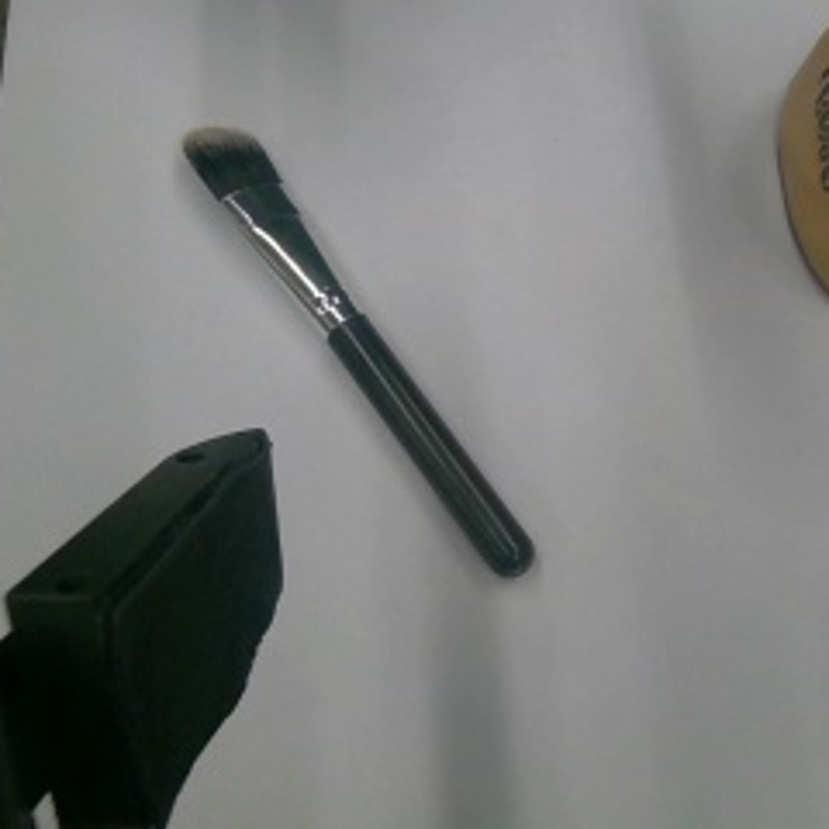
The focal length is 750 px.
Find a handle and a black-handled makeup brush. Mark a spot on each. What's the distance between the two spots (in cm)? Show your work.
Handle: at (474, 506), depth ≈ 17.8 cm
Black-handled makeup brush: at (226, 153), depth ≈ 19.6 cm
Offset in the image plane ≈ 11.2 cm
Depth offset = 19.6 − 17.8 = 1.8 cm
Straight-line distance = √(offset in the image plane² + depth offset²) = √(11.2² + 1.8²) = 11.3 cm
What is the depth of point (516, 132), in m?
0.216
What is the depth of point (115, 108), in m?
0.204
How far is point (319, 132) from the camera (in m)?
0.209
